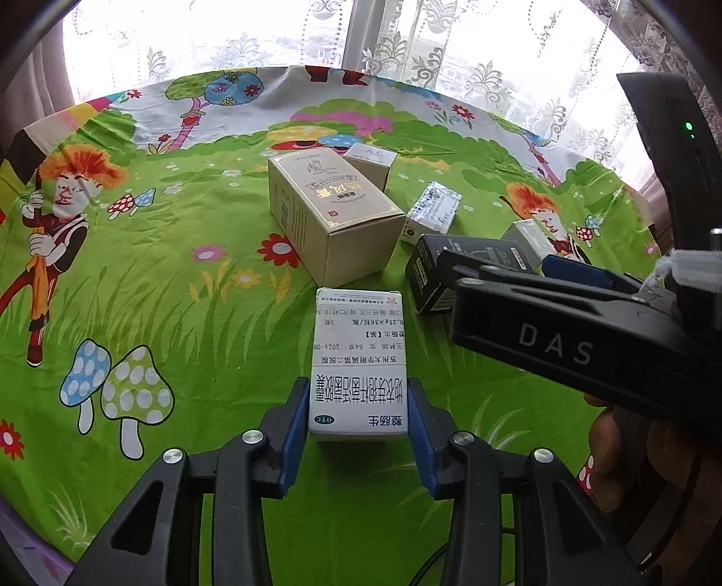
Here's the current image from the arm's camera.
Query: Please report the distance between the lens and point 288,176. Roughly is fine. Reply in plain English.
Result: Measured from the camera, point 288,176 is 0.16 m away.
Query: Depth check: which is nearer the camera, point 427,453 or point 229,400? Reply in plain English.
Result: Between point 229,400 and point 427,453, the nearer to the camera turns out to be point 427,453.
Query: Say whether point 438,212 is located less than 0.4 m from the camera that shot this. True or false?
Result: True.
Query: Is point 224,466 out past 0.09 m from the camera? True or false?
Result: False.
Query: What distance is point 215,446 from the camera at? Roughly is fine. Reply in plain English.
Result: The distance from the camera to point 215,446 is 0.12 m.
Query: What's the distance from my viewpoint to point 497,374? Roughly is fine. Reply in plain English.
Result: From the lens, point 497,374 is about 0.17 m away.
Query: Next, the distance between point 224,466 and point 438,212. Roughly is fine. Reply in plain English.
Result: The straight-line distance between point 224,466 and point 438,212 is 0.21 m.
